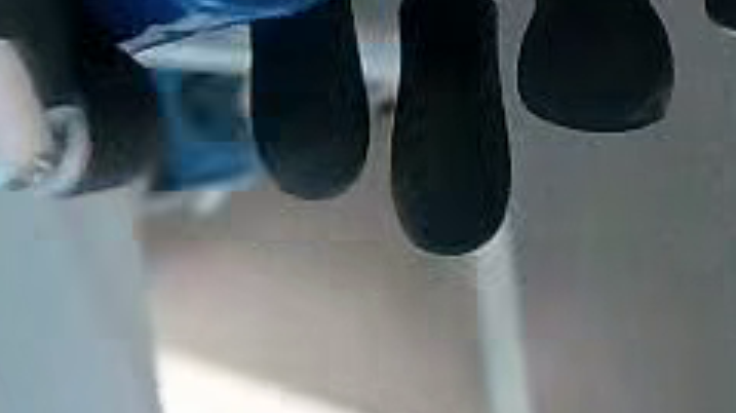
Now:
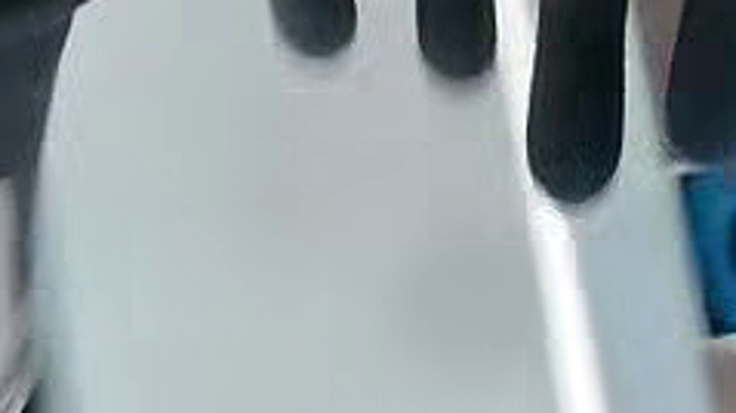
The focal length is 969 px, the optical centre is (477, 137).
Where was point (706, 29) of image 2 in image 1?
moved
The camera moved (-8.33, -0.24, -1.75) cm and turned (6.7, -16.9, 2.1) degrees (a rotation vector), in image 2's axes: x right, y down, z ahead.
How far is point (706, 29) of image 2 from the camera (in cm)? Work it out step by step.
In image 1: it moved, so can't triangulate
Depth by eye ≈ 13.3 cm
